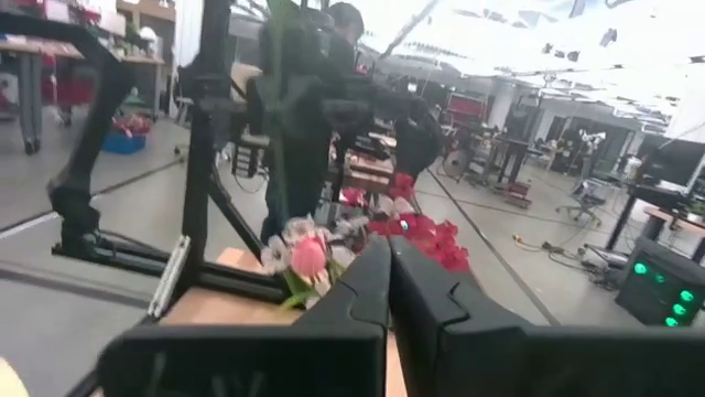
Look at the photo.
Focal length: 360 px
In the real scene, point <105, 289> and point <598, 226> are separated by seventeen feet, point to point.
The 3D distance between point <567, 175> and point <195, 236> comes to sixteen feet.
Depth-wise, of point <598, 226> and point <195, 236>, the nearer is point <195, 236>.
The 3D distance between point <619, 94> and point <114, 167> comes to eighteen feet.
Point <619, 94> has a depth from the camera of fourteen feet.
The distance from the camera to point <105, 289> is six feet.
